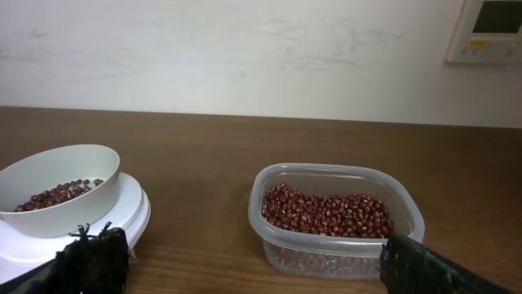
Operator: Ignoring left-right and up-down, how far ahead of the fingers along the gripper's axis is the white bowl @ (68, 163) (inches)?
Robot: approx. 8 in
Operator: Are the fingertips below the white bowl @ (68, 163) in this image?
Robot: yes
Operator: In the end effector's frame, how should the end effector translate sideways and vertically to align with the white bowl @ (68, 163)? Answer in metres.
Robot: 0.24 m to the left, 0.08 m down
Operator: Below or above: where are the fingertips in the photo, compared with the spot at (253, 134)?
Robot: below
